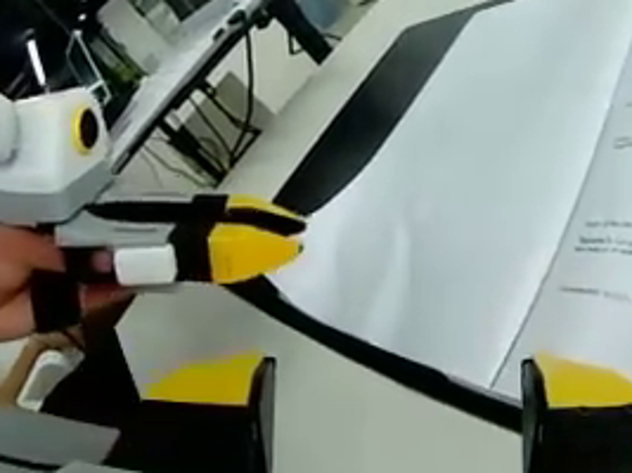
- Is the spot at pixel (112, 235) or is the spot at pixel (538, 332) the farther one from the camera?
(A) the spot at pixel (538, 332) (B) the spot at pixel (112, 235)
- B
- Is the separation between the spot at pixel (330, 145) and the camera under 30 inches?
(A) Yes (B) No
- A
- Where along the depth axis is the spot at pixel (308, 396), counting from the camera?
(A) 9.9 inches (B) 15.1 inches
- A
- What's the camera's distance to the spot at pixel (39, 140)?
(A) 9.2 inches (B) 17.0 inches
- A
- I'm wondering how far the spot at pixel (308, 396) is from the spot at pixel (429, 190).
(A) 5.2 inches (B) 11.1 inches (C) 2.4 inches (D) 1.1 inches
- A
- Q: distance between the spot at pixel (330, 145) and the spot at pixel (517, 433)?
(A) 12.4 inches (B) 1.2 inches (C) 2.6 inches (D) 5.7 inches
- A
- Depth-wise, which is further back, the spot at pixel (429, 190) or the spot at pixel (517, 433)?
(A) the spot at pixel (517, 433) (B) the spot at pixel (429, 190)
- B
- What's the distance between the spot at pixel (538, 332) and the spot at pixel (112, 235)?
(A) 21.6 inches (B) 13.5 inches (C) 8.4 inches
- C
